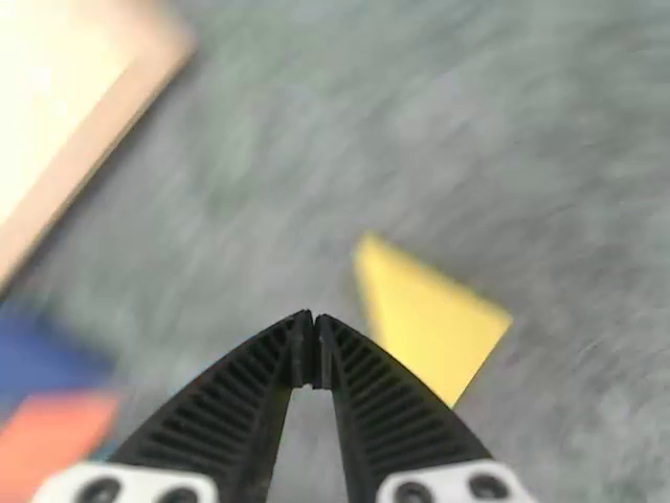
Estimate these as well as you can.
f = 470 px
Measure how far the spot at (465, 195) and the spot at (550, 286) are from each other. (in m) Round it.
approx. 0.06m

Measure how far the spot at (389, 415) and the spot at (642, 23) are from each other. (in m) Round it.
approx. 0.17m

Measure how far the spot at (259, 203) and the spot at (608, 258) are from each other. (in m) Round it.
approx. 0.14m

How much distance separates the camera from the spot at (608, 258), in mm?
approx. 197mm

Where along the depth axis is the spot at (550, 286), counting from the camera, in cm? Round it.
approx. 20cm

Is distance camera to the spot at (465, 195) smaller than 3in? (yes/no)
no

